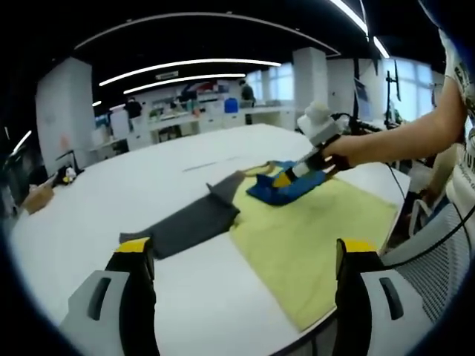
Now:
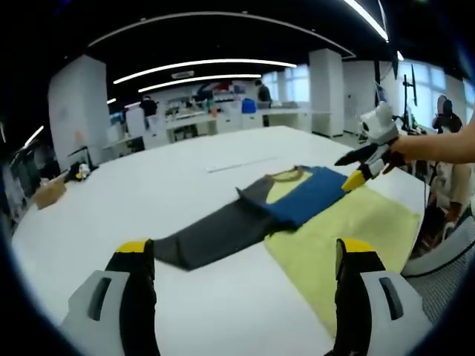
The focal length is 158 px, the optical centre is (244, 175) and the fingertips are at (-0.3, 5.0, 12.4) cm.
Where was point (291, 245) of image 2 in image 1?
[254, 235]
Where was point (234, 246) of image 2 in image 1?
[201, 237]
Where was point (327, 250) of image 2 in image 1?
[291, 239]
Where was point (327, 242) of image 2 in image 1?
[292, 232]
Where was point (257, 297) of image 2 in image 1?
[220, 284]
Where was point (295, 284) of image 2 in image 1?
[256, 273]
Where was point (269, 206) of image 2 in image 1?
[237, 200]
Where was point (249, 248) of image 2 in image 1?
[215, 238]
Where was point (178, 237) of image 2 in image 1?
[152, 230]
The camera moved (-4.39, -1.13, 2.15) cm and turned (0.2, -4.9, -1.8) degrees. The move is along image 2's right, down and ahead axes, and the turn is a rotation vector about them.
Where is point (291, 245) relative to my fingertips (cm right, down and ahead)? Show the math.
Match in image 1: (254, 235)
Lens distortion: too large to triangulate
Estimated depth ≈ 26.0 cm
Right of the camera ≈ 8.6 cm
Down from the camera ≈ 12.8 cm
From the fingertips = (right, down, depth) − fingertips = (8.6, 12.8, 26.0) − (-0.3, 5.0, 12.4) = (8.9, 7.8, 13.6) cm
Between the fingers? no
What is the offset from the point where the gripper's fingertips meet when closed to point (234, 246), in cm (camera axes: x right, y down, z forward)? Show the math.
Match in image 1: (201, 237)
Lens distortion: too large to triangulate
Estimated depth ≈ 26.2 cm
Right of the camera ≈ -1.7 cm
Down from the camera ≈ 12.8 cm
From the fingertips = (right, down, depth) − fingertips = (-1.7, 12.8, 26.2) − (-0.3, 5.0, 12.4) = (-1.4, 7.8, 13.8) cm
Between the fingers? no
